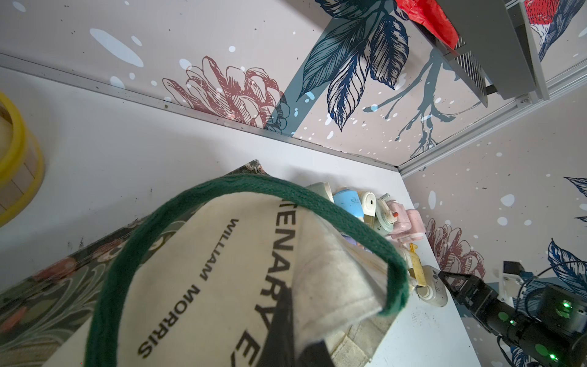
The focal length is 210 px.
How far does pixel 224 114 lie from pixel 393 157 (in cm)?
64.6

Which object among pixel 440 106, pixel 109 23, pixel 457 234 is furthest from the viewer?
pixel 457 234

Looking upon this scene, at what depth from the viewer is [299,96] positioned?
1.511ft

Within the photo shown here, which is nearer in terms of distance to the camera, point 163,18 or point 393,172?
point 163,18

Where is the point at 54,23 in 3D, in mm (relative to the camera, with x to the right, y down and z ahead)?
(-313, -193, 270)

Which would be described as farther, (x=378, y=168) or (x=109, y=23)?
(x=378, y=168)

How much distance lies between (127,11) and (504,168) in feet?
3.162

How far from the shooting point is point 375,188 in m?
0.660

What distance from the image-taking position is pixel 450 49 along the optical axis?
0.233m

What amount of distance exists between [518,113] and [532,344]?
0.580 meters

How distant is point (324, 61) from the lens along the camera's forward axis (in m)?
0.403

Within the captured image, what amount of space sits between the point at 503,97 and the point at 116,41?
60.4cm

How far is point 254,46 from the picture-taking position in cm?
35.2

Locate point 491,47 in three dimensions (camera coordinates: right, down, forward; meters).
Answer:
(0.227, -0.141, 0.234)

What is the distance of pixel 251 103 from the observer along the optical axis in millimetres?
447

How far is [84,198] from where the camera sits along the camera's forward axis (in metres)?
0.253

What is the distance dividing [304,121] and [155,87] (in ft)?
1.051

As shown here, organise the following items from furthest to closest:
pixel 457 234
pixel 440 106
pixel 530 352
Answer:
pixel 457 234 → pixel 440 106 → pixel 530 352

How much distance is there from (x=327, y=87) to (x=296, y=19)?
0.509 feet

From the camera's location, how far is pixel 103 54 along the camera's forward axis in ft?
1.023

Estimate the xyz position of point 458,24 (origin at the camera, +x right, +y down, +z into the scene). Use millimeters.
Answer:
(167, -145, 206)

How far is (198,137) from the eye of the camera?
1.239 feet

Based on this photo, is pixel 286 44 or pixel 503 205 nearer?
pixel 286 44
